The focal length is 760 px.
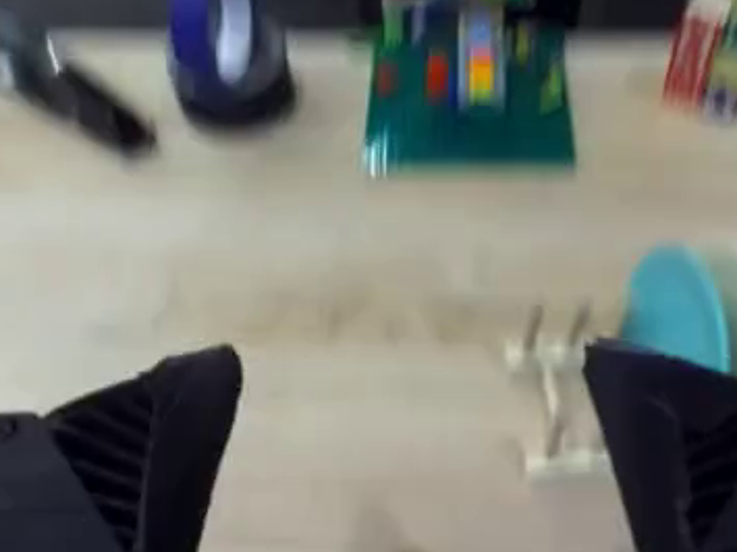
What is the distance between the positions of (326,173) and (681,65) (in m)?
0.277

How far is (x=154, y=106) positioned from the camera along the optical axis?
634 millimetres

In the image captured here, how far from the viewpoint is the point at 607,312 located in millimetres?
480

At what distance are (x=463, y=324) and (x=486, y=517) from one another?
0.412ft

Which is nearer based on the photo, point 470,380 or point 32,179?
point 470,380

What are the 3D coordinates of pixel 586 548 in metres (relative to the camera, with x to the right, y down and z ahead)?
(0.116, 0.146, 0.396)

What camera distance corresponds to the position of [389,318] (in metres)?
0.492

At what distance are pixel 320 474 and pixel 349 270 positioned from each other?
0.476 ft

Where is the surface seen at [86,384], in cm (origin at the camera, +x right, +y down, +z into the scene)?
(-17.7, 6.9, 48.4)

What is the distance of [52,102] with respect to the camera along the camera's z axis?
628 mm

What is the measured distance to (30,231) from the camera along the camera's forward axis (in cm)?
56.5

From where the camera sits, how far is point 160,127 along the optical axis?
24.37 inches

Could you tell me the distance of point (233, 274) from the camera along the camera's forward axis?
52.5cm

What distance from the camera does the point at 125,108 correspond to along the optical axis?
23.22 inches

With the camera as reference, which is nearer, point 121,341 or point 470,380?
point 470,380

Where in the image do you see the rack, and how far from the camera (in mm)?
(553,407), 437 mm

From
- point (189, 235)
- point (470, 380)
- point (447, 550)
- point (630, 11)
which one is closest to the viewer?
point (447, 550)

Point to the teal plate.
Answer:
(679, 314)

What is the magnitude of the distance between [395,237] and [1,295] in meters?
0.273
